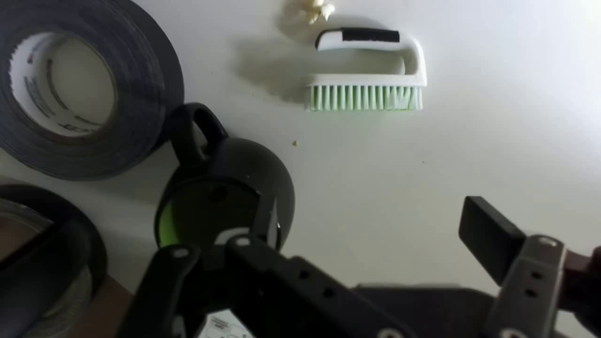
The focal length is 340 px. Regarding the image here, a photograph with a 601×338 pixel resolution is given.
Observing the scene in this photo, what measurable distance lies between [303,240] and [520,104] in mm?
245

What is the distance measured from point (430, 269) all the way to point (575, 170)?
0.565ft

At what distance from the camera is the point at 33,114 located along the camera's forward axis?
0.898 feet

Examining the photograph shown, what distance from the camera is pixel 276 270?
9.3 centimetres

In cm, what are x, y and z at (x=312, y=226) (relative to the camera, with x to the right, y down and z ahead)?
(1.0, 5.8, 36.0)

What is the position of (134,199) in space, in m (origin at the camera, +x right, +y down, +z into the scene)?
(-0.170, 0.030, 0.348)

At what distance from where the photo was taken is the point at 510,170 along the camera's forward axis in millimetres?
339

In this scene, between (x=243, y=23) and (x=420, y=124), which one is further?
(x=420, y=124)

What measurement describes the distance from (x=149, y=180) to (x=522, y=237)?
31.6cm

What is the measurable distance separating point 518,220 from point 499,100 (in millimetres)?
132

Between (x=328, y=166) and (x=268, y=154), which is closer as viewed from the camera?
(x=268, y=154)

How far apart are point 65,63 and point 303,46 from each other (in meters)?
0.209

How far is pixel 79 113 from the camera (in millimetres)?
316

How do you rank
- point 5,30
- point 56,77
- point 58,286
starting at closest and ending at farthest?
1. point 58,286
2. point 5,30
3. point 56,77

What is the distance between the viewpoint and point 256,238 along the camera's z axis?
0.117m

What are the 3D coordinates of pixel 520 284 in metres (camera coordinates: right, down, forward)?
(0.055, 0.029, 0.087)

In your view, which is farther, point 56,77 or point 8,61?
point 56,77

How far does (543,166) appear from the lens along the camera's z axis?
0.337 meters

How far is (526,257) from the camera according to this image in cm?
10.0

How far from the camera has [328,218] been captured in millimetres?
357

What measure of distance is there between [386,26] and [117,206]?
0.310 meters

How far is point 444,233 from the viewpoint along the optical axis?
36.3cm

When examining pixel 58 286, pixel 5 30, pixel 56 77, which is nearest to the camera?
pixel 58 286
